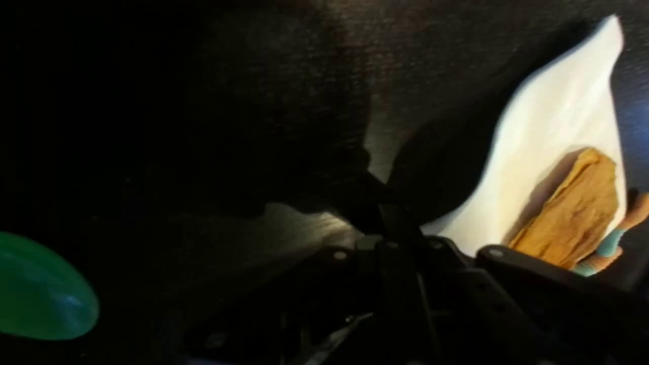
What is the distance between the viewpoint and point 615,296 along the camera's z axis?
99 millimetres

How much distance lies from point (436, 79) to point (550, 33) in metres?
0.059

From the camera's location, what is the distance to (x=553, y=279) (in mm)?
106

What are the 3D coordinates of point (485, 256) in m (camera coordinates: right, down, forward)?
(0.051, 0.023, 0.119)

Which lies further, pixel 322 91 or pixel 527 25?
pixel 527 25

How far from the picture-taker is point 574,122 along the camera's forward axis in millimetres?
190

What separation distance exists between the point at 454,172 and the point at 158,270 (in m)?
0.136

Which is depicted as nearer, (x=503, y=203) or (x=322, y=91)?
(x=322, y=91)

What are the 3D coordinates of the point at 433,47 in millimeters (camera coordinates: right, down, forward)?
(41, -52, 142)

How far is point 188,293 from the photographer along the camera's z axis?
0.496 ft

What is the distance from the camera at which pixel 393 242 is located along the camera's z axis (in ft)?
0.421

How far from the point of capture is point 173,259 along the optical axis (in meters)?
0.141

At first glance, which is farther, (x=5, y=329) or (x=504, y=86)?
(x=504, y=86)

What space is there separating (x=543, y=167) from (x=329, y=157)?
125mm

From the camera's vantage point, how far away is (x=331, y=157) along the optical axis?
0.147 meters

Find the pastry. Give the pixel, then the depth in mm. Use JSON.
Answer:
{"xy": [573, 218], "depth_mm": 214}

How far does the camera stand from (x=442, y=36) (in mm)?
141

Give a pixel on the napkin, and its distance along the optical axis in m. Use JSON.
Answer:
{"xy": [528, 132], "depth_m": 0.178}
